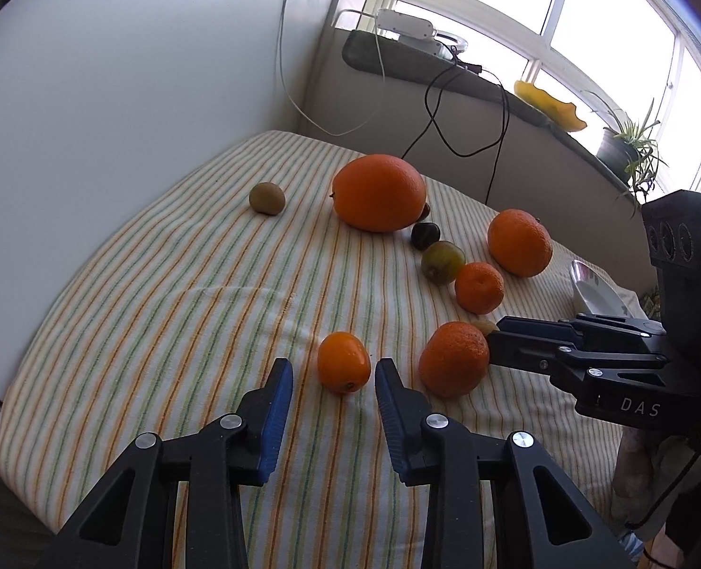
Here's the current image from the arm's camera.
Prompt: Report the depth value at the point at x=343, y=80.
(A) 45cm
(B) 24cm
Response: A

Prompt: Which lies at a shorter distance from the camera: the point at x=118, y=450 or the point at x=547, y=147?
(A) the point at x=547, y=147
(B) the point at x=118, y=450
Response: B

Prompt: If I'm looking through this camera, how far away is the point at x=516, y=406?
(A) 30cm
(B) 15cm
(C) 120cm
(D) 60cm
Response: B

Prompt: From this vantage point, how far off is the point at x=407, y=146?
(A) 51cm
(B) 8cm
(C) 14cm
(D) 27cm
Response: A

